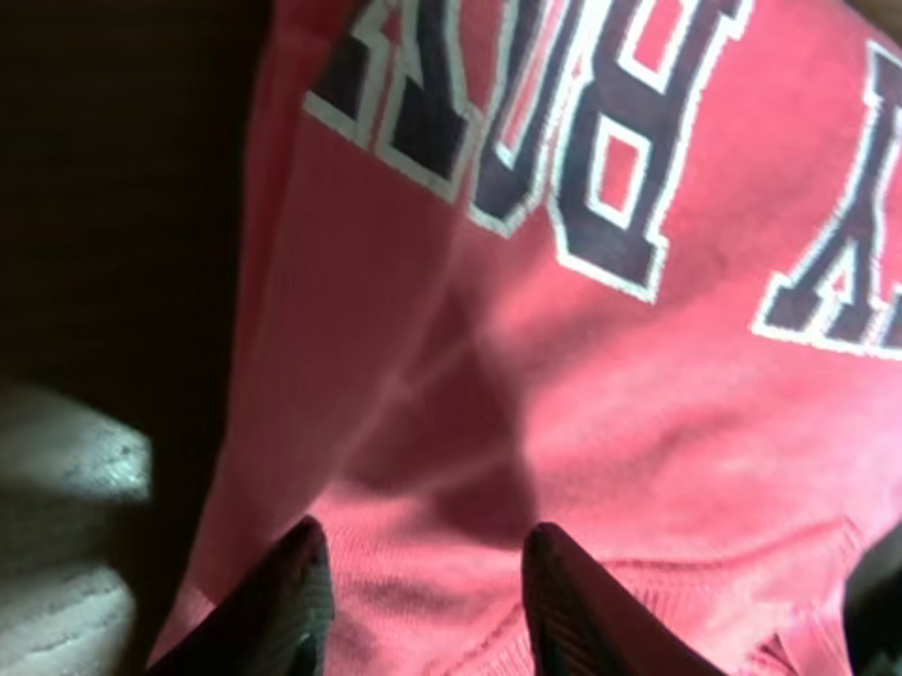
Which side would I find the T-shirt located at 622,316 on relative to my fingers, left or right? Right.
How far must the end effector move forward until its tips are level with the T-shirt located at 622,316? I need it in cm. 4.1 centimetres.
how far is the T-shirt located at 622,316 off the gripper line vertically in the hand cam
I need it in cm. 2.2 centimetres up.
